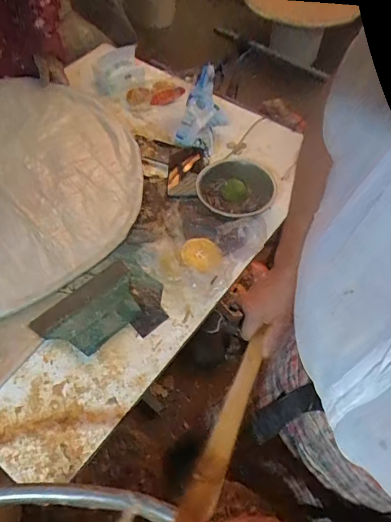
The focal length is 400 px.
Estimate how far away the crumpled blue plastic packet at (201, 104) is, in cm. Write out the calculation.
Edge pixels: (213, 65), (183, 147)
Real size ≈ 20.8 cm
Size in pixels = √((213 − 183)² + (147 − 65)²) = 87 px
Distance = focal length × real size / size in pixels = 400 × 20.8 / 87 = 95.6 cm
